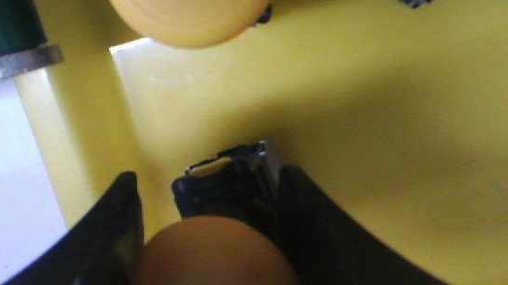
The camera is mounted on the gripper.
(1) Turning the photo upside down by flipping it top to bottom, on which side would the yellow tray near (375, 93) appear, left or right?
Solution: right
(2) What sign is the yellow tray near (375, 93)'s horizontal offset from centre if leftward counts as positive, negative or positive?
Solution: negative
